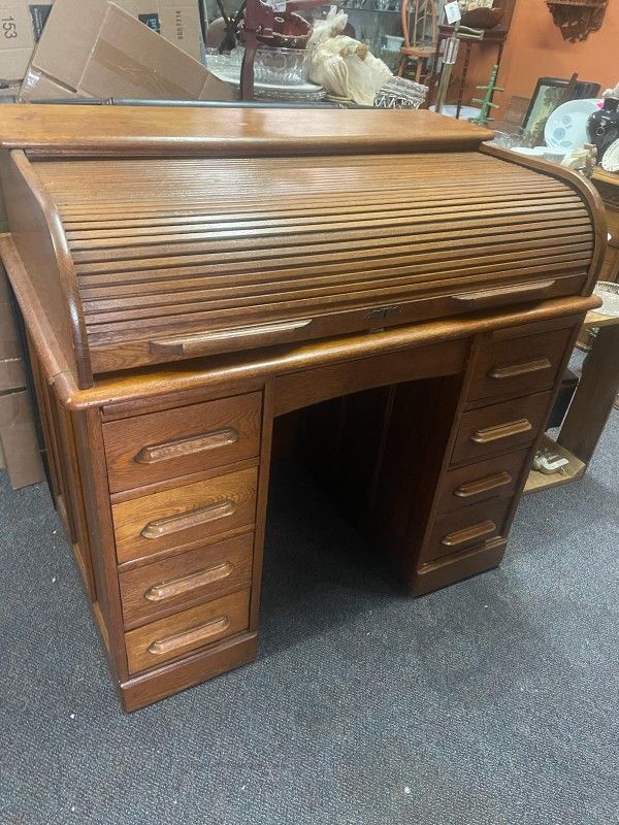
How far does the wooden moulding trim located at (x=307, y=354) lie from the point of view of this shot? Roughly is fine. 6 ft, roughly.
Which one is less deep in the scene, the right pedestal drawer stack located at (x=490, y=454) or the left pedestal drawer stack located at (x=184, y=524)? It looks like the left pedestal drawer stack is nearer.
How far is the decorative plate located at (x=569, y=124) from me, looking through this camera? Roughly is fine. Looks like 12 ft.
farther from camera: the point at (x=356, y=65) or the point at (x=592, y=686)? My answer is the point at (x=356, y=65).
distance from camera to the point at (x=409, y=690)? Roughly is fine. Depth: 7 ft.
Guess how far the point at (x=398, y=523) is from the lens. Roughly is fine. Roughly 8 ft from the viewpoint.
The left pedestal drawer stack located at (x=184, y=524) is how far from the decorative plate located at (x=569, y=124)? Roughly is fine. It comes to 9 ft.
